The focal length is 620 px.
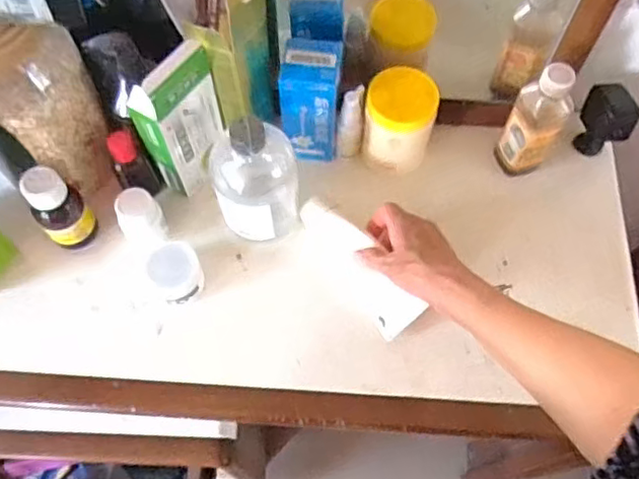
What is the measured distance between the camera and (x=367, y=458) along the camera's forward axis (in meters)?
1.245

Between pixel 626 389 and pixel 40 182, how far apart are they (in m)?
0.497

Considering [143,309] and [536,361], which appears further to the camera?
[143,309]

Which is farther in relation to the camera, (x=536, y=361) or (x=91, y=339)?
(x=91, y=339)

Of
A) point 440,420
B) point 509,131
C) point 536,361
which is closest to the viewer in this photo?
point 536,361

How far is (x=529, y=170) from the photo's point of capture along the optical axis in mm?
670

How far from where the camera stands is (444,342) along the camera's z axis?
1.950 feet

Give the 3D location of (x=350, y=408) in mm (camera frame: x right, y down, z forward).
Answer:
(29, 157, 574)

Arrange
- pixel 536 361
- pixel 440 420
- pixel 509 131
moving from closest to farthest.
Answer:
pixel 536 361 < pixel 440 420 < pixel 509 131

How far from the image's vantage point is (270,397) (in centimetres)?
58.4

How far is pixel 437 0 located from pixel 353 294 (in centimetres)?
44.8

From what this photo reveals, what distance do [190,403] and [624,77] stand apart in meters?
0.559

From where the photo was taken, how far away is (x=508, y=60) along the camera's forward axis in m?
0.672

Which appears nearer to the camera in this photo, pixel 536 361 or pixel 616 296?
pixel 536 361

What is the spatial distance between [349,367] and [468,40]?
0.471 meters

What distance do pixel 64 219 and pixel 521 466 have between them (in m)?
0.775

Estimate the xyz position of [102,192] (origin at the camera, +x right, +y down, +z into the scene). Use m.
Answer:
(-0.228, -0.050, 0.648)

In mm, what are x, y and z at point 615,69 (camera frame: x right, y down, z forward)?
(311, -179, 649)

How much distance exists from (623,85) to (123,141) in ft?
1.688

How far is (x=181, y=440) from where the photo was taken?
0.720 meters

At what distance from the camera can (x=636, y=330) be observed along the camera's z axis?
60.7 centimetres

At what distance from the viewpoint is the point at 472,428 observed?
1.882ft

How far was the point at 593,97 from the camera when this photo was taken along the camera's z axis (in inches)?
25.53
